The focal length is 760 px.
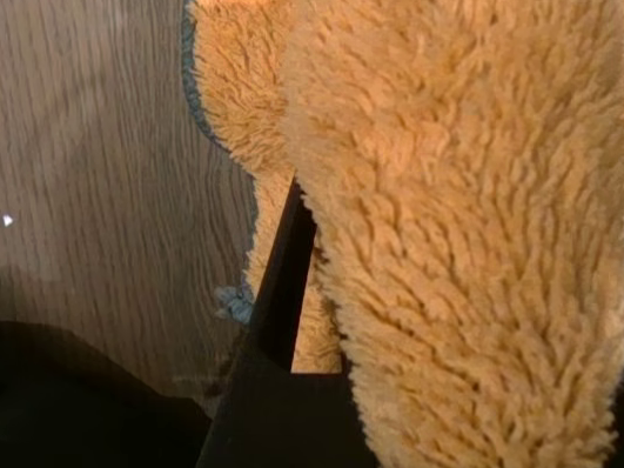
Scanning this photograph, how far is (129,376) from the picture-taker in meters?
0.581

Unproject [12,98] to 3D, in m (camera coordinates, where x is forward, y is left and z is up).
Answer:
(0.480, 0.191, 0.088)

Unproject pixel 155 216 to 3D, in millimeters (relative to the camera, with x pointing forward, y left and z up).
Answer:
(515, 106, 14)

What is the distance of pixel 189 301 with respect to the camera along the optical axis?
0.545 meters

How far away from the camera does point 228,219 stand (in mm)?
512

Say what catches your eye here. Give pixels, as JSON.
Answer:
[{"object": "fluffy orange-tan cloth", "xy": [463, 127]}]

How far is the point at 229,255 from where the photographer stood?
1.725 feet

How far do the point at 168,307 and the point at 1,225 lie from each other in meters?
0.127

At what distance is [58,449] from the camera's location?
0.467 metres

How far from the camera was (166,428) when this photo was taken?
0.573 meters

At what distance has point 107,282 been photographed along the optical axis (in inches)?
21.37

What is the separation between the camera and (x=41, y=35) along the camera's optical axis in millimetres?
459
